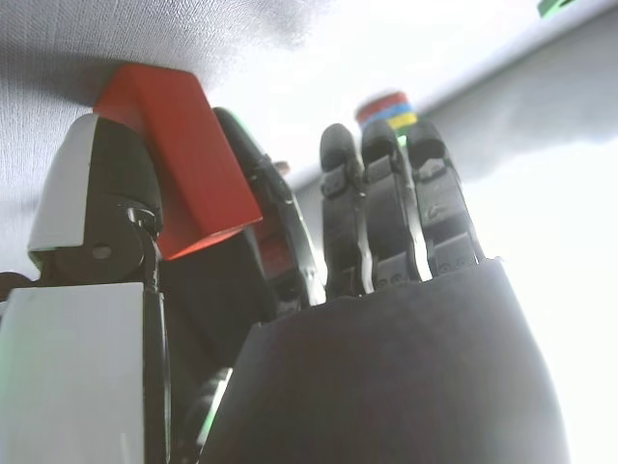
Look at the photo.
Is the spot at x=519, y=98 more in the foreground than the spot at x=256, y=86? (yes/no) no
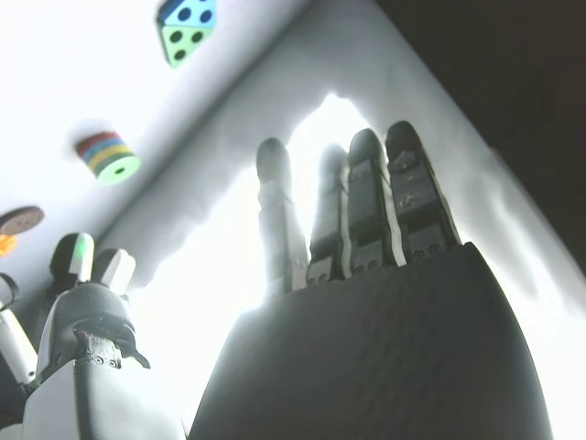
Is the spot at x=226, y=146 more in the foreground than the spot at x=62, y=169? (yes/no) no
